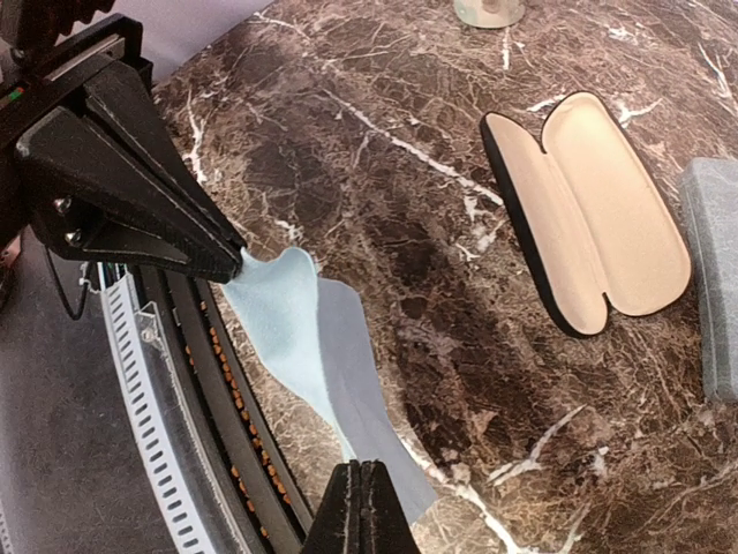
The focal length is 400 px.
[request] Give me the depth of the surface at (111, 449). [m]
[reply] 0.287 metres
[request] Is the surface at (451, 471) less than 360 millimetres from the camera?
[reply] yep
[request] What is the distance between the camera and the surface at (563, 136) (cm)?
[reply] 25.0 centimetres
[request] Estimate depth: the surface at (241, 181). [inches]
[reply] 13.7 inches
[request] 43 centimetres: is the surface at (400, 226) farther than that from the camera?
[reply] nope
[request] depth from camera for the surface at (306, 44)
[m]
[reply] 0.401 metres
